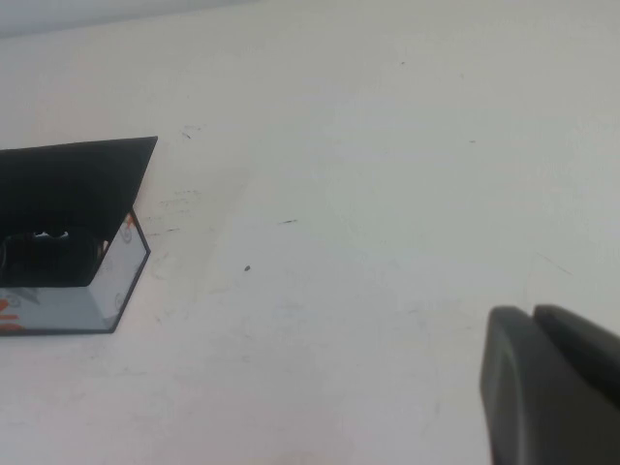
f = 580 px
The nearer to the camera, of the point at (87, 254) and the point at (248, 38), is the point at (87, 254).
The nearer to the camera, of the point at (325, 263) and the point at (227, 445), is the point at (227, 445).
The nearer to the camera, of the point at (367, 305) and the point at (261, 117), is the point at (367, 305).
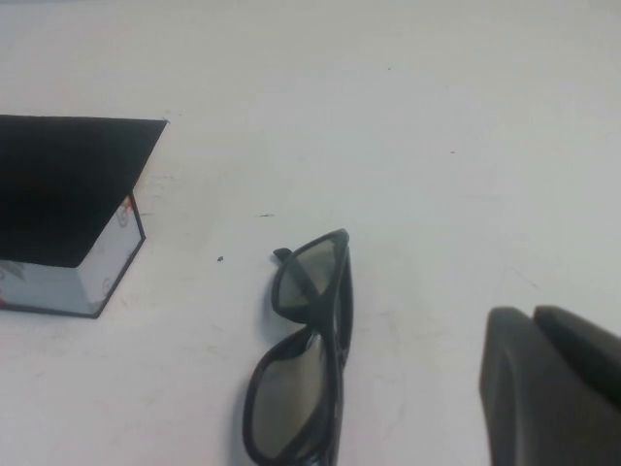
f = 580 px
The nearer to the camera, of the point at (565, 410) and the point at (354, 38), is the point at (565, 410).
The nearer to the camera, of the point at (450, 167) and the point at (459, 36), is the point at (450, 167).
The nearer to the camera, of the point at (533, 169) and the point at (401, 103), is the point at (533, 169).
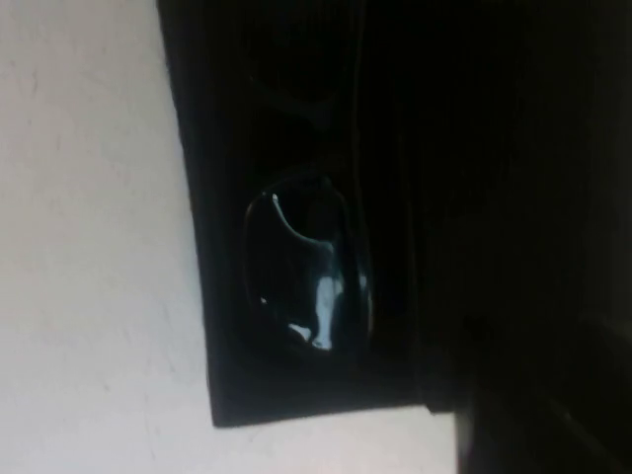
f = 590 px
The nearer to the camera, of the point at (440, 173) and the point at (97, 316), is the point at (440, 173).
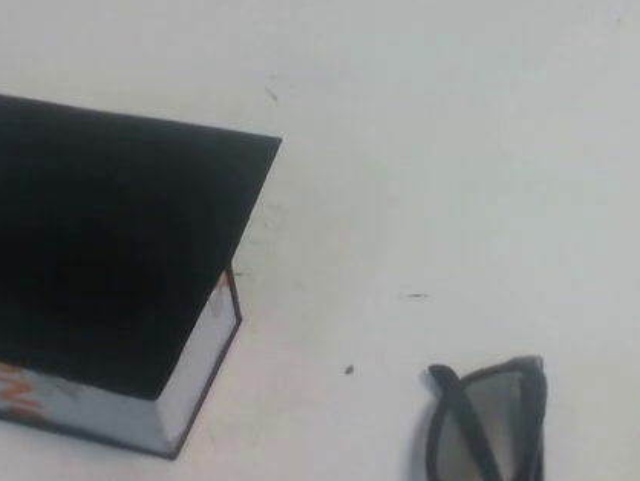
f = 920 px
The nearer to the camera, of the case located at (68, 262) and the point at (245, 238), is the case located at (68, 262).
